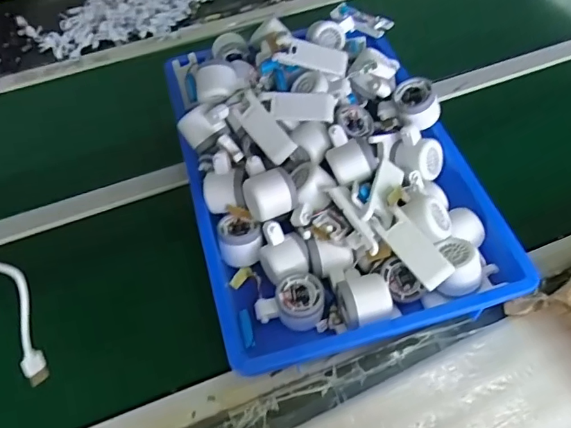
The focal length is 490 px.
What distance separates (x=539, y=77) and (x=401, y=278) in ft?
5.31

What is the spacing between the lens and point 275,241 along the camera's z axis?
0.61m

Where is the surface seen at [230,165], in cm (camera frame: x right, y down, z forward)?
(-7.3, -6.4, 64.4)

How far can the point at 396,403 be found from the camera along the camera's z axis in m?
0.55

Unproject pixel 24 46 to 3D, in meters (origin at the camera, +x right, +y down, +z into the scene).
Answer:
(-0.515, -0.330, 0.959)

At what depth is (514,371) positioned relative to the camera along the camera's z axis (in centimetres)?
55.5

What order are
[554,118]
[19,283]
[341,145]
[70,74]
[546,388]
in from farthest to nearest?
[554,118] → [70,74] → [341,145] → [546,388] → [19,283]

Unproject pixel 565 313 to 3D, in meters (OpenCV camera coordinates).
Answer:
(0.320, 0.114, 0.557)

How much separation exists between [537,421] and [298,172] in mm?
397

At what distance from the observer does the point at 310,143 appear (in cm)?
64.7

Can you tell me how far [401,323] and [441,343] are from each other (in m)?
0.07

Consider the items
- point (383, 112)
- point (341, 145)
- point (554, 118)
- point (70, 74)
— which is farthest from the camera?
point (554, 118)

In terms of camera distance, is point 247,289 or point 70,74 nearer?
point 247,289

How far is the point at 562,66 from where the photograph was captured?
1741mm

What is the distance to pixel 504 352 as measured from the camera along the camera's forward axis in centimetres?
56.7

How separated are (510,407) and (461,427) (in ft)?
0.20

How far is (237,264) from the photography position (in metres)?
0.65

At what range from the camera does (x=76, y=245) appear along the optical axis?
65.2 cm

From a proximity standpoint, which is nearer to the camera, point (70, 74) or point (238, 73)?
point (238, 73)

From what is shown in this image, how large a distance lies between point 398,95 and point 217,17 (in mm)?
487

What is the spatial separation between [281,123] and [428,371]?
0.36m

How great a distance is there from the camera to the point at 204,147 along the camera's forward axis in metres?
0.68

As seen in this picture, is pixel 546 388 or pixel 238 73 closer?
pixel 546 388
